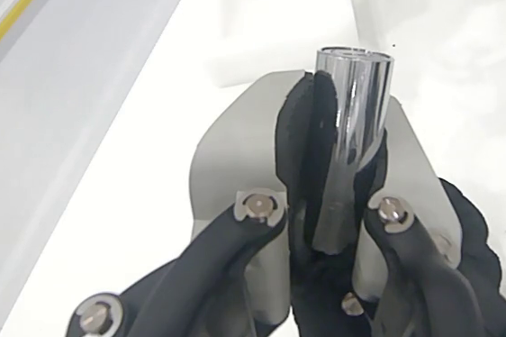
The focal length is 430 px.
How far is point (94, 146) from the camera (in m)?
1.335
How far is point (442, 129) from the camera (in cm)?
36.5
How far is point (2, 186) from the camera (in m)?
1.347
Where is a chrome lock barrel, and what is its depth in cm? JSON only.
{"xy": [356, 112], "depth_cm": 10.7}
